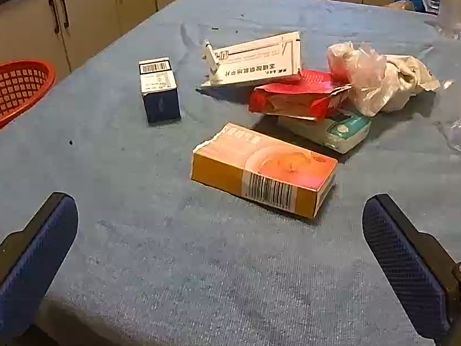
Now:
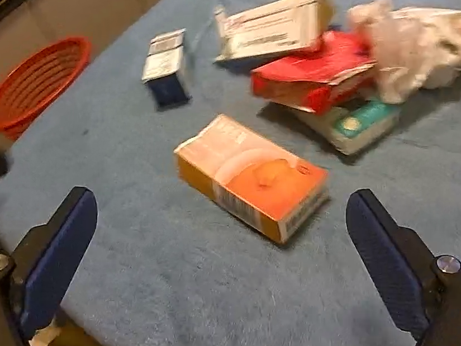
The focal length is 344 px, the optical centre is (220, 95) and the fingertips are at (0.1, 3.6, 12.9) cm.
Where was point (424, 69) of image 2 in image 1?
[389, 92]
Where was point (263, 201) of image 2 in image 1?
[296, 181]
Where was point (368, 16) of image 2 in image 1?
[345, 52]
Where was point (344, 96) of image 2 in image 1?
[331, 110]
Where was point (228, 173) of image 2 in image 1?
[255, 164]
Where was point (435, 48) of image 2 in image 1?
[396, 78]
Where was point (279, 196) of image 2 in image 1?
[307, 178]
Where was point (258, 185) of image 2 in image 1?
[286, 171]
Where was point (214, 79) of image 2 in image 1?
[199, 103]
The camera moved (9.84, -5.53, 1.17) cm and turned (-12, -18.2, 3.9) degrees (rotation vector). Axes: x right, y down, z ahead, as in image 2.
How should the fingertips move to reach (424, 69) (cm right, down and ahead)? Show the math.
Same point in image 1: (389, 92)
Lens distortion: significant, but it mostly cancels in the depth
Without the rotation = (389, 92) rotated by (12, 18.2, -3.9) degrees = (562, -12)
Shift in x = 562 - 424 = 138 px
Pixels from centre = 562 - 220 = 342 px
Depth = (focal length * move right - pixels from centre * move ahead) / shift = (344 * 9.84 - 342 * 1.17) / 138 = (3384.96 - 400.14) / 138 = 2984.82 / 138 = 21.6 cm
Right of the camera: about 14.8 cm
Down from the camera: about -1.9 cm
Offset = (right, down, depth) - fingertips = (14.8, -1.9, 21.6) - (0.1, 3.6, 12.9) = (14.7, -5.5, 8.7) cm
Between the fingers? no
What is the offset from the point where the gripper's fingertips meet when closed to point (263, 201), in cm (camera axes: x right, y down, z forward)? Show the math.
Same point in image 1: (296, 181)
Lens distortion: small
Without the rotation = (296, 181) rotated by (12, 18.2, -3.9) degrees = (424, 103)
Shift in x = 424 - 263 = 161 px
Pixels from centre = 424 - 220 = 204 px
Depth = (focal length * move right - pixels from centre * move ahead) / shift = (344 * 9.84 - 204 * 1.17) / 161 = (3384.96 - 238.68) / 161 = 3146.28 / 161 = 19.5 cm
Right of the camera: about 2.5 cm
Down from the camera: about 6.3 cm
Offset = (right, down, depth) - fingertips = (2.5, 6.3, 19.5) - (0.1, 3.6, 12.9) = (2.4, 2.7, 6.6) cm
Between the fingers? no
